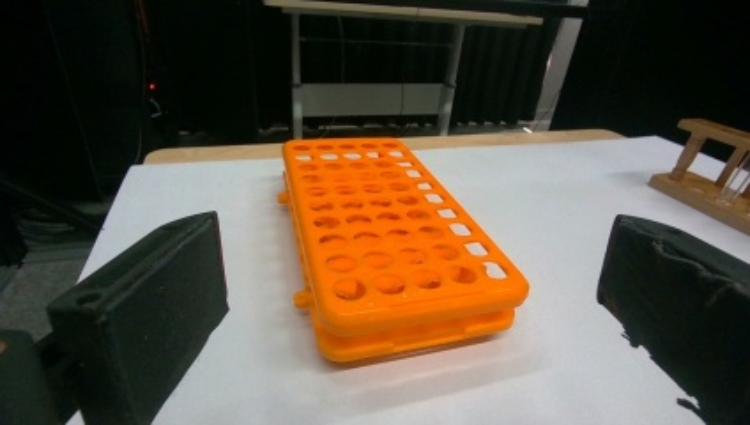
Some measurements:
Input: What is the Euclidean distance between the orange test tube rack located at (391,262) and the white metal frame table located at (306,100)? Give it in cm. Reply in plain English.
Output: Looks like 164.8 cm.
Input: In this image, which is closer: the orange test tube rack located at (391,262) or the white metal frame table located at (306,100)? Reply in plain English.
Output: The orange test tube rack is closer to the camera.
